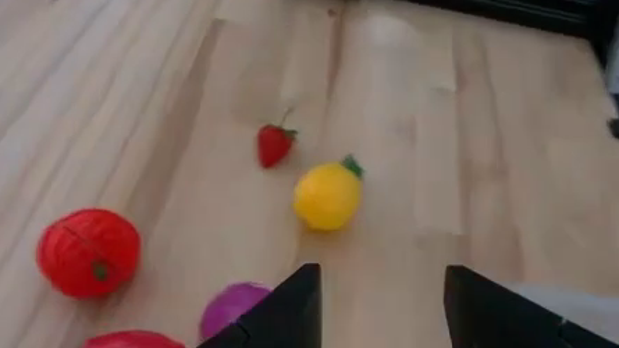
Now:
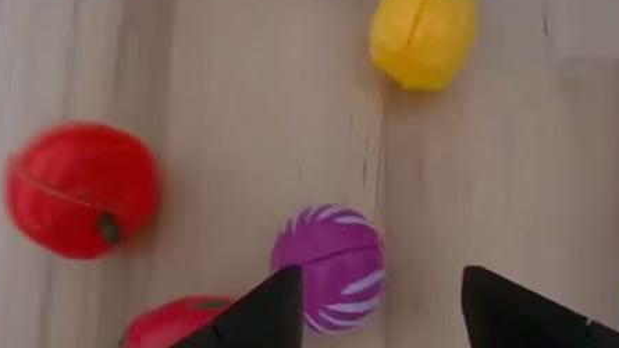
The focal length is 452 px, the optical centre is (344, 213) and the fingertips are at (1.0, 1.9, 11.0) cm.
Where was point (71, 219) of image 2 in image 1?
[80, 259]
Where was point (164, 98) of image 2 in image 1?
[157, 216]
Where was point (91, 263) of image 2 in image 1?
[73, 302]
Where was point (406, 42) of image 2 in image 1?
[314, 197]
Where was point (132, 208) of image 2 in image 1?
[122, 262]
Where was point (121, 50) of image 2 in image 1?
[138, 187]
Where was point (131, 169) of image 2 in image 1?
[128, 239]
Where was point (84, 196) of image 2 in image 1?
[94, 245]
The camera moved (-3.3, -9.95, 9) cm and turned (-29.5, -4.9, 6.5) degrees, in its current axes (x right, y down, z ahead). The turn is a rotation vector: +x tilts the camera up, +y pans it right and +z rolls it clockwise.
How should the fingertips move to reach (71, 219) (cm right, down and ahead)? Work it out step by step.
Match in image 1: (80, 259)
Lens distortion: small
With the camera's turn undone = (80, 259) rotated by (29.5, 4.9, -6.5) degrees = (108, 49)
Parallax in y = 49 - 219 = -170 px
Pixels from centre = 49 - 213 = -164 px
Depth = (focal length * move down - pixels from centre * move ahead) / parallax = (452 * (-9.95) - (-164) * 9) / (-170) = (-4497.4 - (-1476)) / (-170) = -3021.4 / (-170) = 17.8 cm
Right of the camera = (x - centre x) * depth / focal length = (71 - 344) * 17.8 / 452 = -10.8 cm
Down from the camera = (y - centre y) * depth / focal length = (219 - 213) * 17.8 / 452 = 0.2 cm
Offset = (right, down, depth) - fingertips = (-10.8, 0.2, 17.8) - (1.0, 1.9, 11.0) = (-11.8, -1.7, 6.8) cm
If I closed now, would that point be between the fingertips? no
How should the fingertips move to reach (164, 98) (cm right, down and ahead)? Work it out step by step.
Match in image 1: (157, 216)
Lens distortion: small
With the camera's turn undone = (157, 216) rotated by (29.5, 4.9, -6.5) degrees = (168, -11)
Parallax in y = -11 - 98 = -109 px
Pixels from centre = -11 - 213 = -224 px
Depth = (focal length * move down - pixels from centre * move ahead) / parallax = (452 * (-9.95) - (-224) * 9) / (-109) = (-4497.4 - (-2016)) / (-109) = -2481.4 / (-109) = 22.8 cm
Right of the camera = (x - centre x) * depth / focal length = (164 - 344) * 22.8 / 452 = -9.1 cm
Down from the camera = (y - centre y) * depth / focal length = (98 - 213) * 22.8 / 452 = -5.8 cm
Offset = (right, down, depth) - fingertips = (-9.1, -5.8, 22.8) - (1.0, 1.9, 11.0) = (-10.1, -7.7, 11.8) cm
If I closed now, would that point be between the fingertips? no
